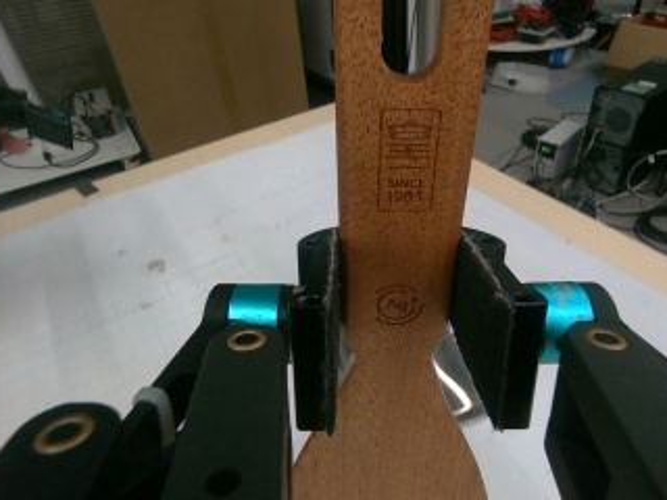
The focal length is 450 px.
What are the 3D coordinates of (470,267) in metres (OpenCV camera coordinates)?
(0.027, 0.003, 0.087)

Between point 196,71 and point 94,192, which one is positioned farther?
point 196,71

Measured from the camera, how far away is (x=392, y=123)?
0.08 metres

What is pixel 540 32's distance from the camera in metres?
2.60

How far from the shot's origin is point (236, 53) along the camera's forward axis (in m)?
1.89

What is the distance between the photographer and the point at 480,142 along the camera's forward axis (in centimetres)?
202.5

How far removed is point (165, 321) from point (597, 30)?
3.31 metres

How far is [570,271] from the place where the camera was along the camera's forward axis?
15.37 inches

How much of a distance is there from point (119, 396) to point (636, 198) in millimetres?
1735

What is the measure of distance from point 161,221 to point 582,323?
0.51 m

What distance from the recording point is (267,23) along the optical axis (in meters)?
1.88

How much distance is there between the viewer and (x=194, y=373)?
7.3cm

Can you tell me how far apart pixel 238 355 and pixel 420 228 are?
0.140 feet

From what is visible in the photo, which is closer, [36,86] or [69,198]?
[69,198]

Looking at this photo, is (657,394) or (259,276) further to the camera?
(259,276)

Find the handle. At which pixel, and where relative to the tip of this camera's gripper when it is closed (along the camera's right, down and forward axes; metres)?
[407, 209], offset (0.001, -0.014, -0.026)

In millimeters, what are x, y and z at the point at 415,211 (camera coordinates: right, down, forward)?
(16, -7, 87)

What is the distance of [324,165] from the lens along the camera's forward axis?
0.58 meters
